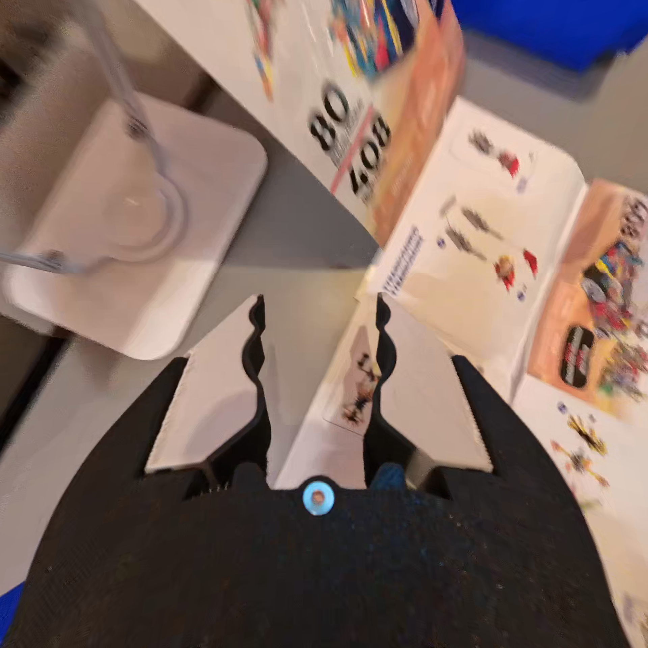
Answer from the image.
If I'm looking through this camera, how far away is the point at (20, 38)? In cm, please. 27.9 centimetres
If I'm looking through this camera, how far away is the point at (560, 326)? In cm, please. 22.6 centimetres
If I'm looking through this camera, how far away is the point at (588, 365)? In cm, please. 22.1 centimetres
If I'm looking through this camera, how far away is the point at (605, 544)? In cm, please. 18.6 centimetres
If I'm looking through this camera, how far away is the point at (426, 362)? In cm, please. 8.8 centimetres
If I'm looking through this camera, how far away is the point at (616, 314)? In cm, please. 22.7 centimetres
